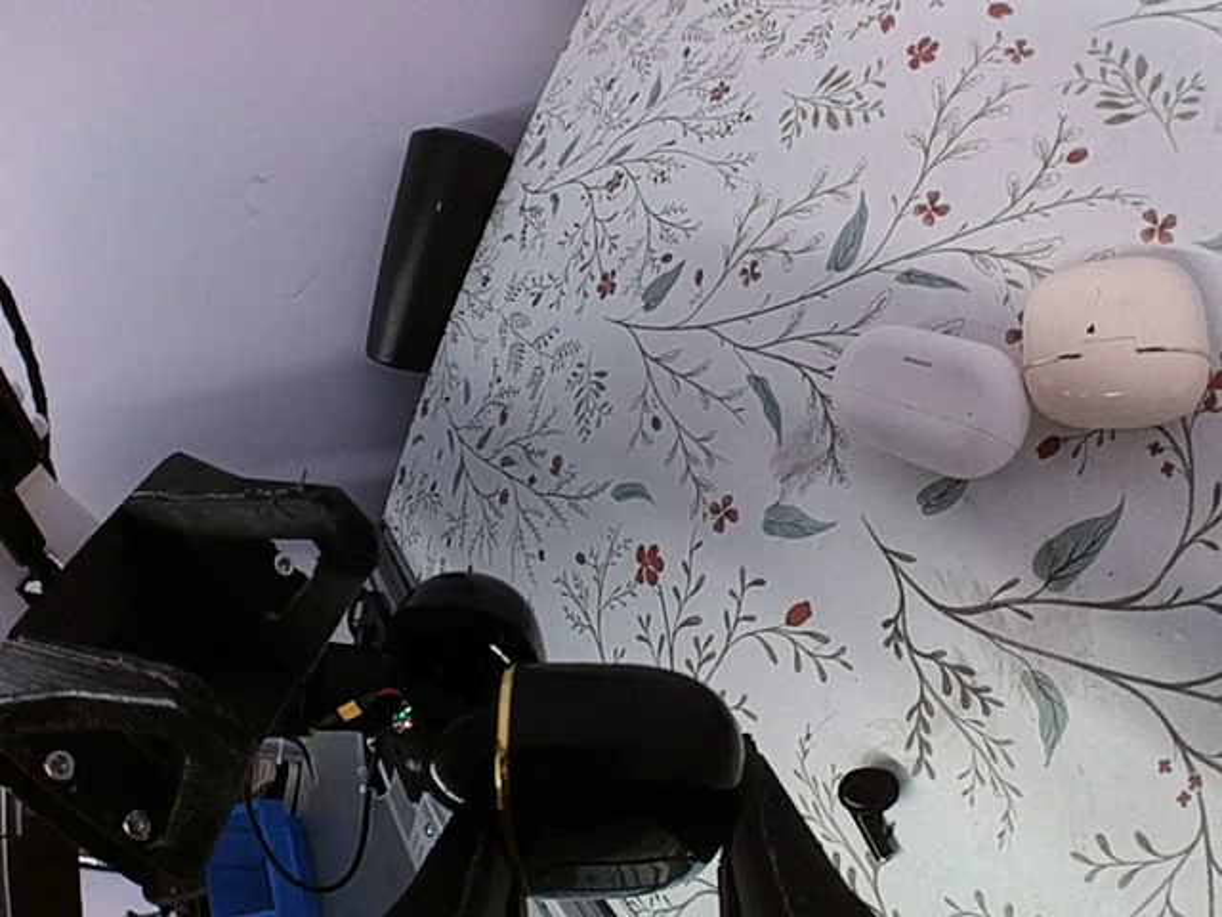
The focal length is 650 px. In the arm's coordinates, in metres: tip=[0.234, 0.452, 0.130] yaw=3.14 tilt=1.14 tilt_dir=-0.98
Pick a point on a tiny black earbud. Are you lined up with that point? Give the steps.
Tiny black earbud: at (867, 791)
Going straight down, the gripper lands at: (940, 729)
Error right in the picture ≈ -0.022 m
Error up in the picture ≈ -0.016 m
Picture right, in the arm's axes = (cos(yaw), sin(yaw)) = (cos(3.14), sin(3.14)) = (-1.000, 0.002)
Picture up, in the arm's axes = (-sin(yaw), cos(yaw)) = (-0.002, -1.000)
Move = error right × picture right + error up × picture up = -0.022 × (-1.000, 0.002) + (-0.016) × (-0.002, -1.000) = (0.022, 0.016) m
New position = tip + move = (0.234, 0.452) + (0.022, 0.016) = (0.256, 0.468) m
Distance to move = √(0.022² + 0.016²) = 0.027 m
Lined up (within 0.02 m)? 0.027 ≥ 0.02, so no
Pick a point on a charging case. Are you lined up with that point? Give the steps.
Charging case: at (936, 400)
Going straight down, the gripper lands at: (940, 729)
Error right in the picture ≈ 0.025 m
Error up in the picture ≈ 0.089 m
Picture right, in the arm's axes = (cos(yaw), sin(yaw)) = (cos(3.14), sin(3.14)) = (-1.000, 0.002)
Picture up, in the arm's axes = (-sin(yaw), cos(yaw)) = (-0.002, -1.000)
Move = error right × picture right + error up × picture up = 0.025 × (-1.000, 0.002) + 0.089 × (-0.002, -1.000) = (-0.025, -0.089) m
New position = tip + move = (0.234, 0.452) + (-0.025, -0.089) = (0.209, 0.363) m
Distance to move = √((-0.025)² + (-0.089)²) = 0.092 m
Lined up (within 0.02 m)? 0.092 ≥ 0.02, so no
